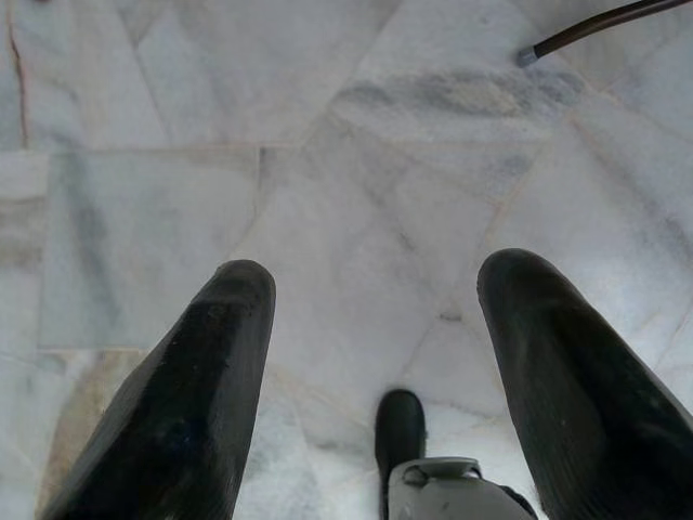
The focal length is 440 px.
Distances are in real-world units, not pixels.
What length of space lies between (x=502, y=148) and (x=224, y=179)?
451 mm

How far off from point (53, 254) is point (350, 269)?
0.487 m

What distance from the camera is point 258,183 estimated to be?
707 mm

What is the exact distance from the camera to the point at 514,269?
0.307 feet

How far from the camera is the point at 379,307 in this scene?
2.137ft

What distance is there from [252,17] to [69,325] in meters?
0.599

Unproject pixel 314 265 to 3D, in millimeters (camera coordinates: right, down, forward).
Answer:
(-54, 9, 666)

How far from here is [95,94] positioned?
0.784m

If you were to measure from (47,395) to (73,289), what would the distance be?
0.167 meters

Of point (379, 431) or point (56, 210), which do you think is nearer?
point (379, 431)

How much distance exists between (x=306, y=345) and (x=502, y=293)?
1.901 ft

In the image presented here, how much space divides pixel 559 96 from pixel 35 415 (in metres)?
0.967

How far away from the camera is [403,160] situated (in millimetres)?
698

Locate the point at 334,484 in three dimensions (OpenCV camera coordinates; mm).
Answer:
(-23, 322, 623)

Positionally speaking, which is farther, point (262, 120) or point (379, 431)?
point (262, 120)

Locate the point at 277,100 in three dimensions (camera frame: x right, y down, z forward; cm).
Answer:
(-12.0, -26.6, 72.6)

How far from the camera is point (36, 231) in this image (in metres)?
0.719

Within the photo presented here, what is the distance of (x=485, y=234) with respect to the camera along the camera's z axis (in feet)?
2.214

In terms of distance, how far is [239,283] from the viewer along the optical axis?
83 mm

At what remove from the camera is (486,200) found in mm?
683
